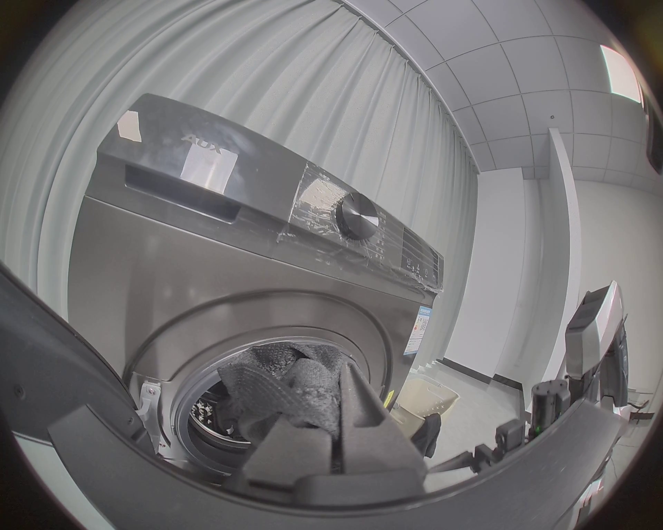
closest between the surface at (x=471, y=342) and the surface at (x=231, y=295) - The surface at (x=231, y=295).
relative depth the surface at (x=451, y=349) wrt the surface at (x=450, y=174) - 0.38 meters.
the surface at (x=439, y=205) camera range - 1.40 meters.
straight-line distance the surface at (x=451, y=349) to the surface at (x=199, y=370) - 2.65 meters.
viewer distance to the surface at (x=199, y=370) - 0.15 meters.
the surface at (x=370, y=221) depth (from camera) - 0.22 meters.
